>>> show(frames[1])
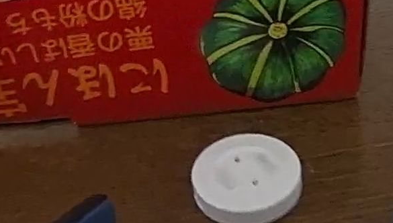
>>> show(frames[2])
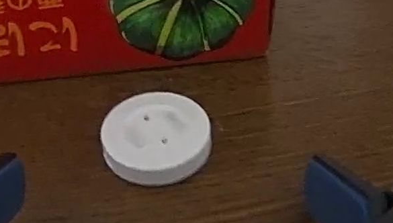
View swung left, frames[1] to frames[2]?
no
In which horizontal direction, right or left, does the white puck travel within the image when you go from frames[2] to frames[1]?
right
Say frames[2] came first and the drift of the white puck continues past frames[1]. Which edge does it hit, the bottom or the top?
the bottom
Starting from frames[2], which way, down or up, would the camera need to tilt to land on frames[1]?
up
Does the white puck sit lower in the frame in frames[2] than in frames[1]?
no
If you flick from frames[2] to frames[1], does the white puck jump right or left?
right
